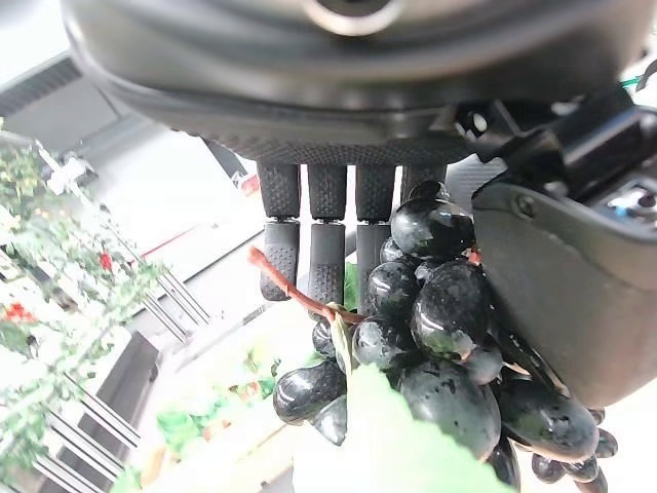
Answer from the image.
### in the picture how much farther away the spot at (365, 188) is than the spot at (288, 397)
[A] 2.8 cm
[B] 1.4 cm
A

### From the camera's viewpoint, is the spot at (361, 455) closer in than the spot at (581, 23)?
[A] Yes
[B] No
B

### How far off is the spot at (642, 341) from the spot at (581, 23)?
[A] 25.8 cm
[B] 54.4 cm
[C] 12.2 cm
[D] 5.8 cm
D

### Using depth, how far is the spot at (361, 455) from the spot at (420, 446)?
1.6 cm

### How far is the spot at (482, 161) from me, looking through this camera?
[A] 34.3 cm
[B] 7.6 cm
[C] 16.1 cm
B

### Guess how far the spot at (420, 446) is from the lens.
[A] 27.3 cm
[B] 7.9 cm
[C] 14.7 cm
B

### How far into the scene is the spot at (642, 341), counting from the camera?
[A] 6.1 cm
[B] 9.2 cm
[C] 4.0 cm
A

